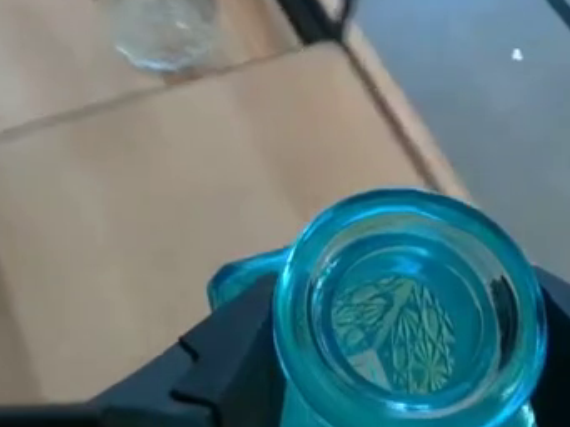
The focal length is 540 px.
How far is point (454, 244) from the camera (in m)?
0.091
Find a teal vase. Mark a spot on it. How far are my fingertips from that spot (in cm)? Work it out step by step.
Where the fingertips would meet: pixel (397, 295), depth ≈ 10.9 cm
Teal vase: pixel (412, 334), depth ≈ 8.7 cm
Ahead = object depth − fingertip depth = 8.7 − 10.9 = -2.2 cm
Right of the fingertips ≈ 0.0 cm
Down from the fingertips ≈ 0.3 cm
Total distance = √(ahead² + right² + down²) = √((-2.2)² + 0.0² + 0.3²) = 2.2 cm
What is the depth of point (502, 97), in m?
1.526
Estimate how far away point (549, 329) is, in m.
0.082
